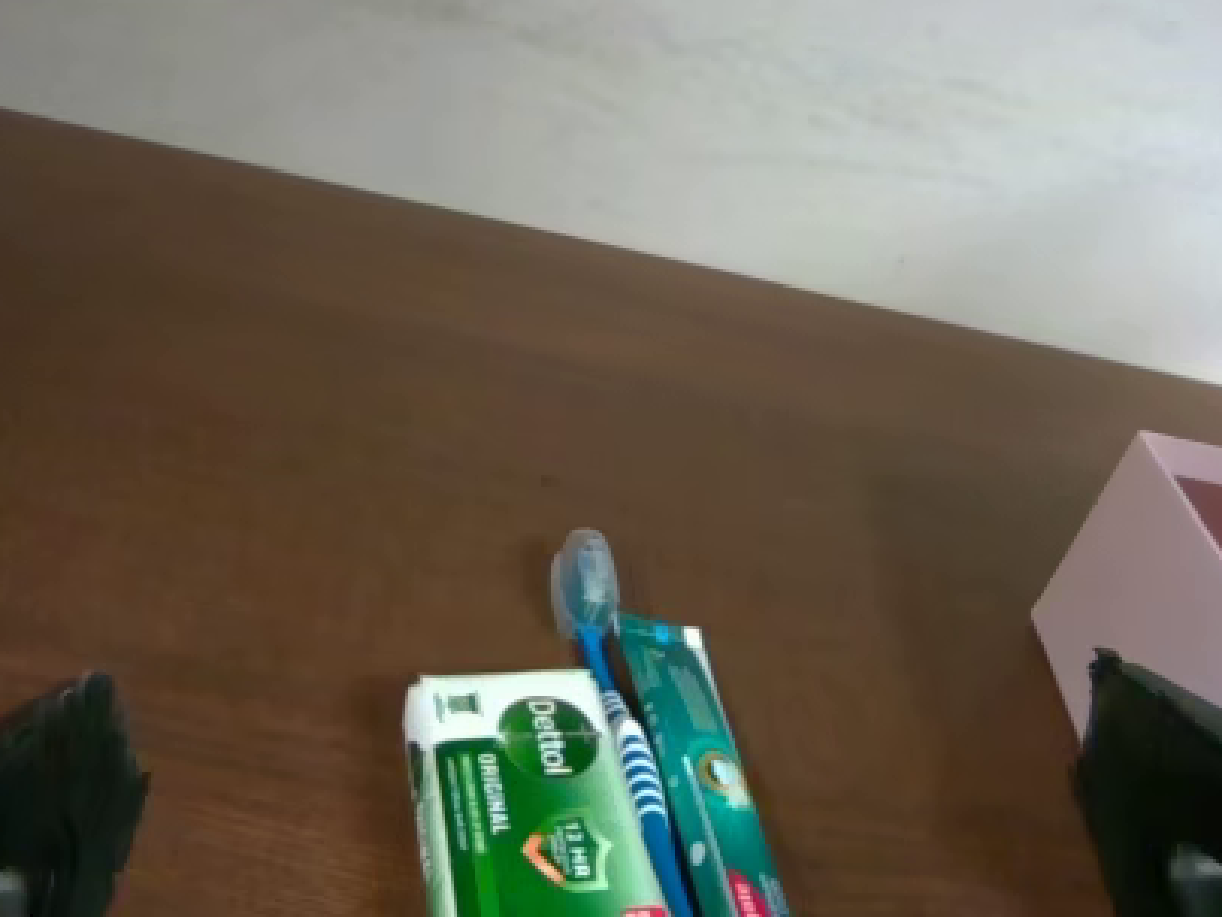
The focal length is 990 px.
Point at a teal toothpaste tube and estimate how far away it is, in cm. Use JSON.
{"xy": [718, 824], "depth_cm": 26.3}
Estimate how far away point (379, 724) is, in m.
0.291
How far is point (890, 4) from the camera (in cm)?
54.1
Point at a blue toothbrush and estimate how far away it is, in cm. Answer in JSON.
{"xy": [585, 585], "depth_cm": 33.0}
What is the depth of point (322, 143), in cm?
61.4
